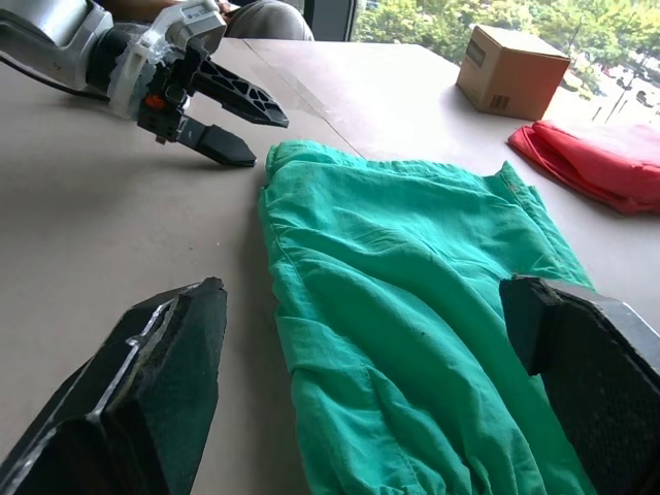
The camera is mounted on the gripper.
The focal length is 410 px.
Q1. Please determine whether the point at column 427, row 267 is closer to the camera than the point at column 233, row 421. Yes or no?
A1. no

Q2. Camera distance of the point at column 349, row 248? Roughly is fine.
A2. approximately 25 cm

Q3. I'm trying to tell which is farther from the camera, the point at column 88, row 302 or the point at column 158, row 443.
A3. the point at column 88, row 302

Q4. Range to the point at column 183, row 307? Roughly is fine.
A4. approximately 8 cm

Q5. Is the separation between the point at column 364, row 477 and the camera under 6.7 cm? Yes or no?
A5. no

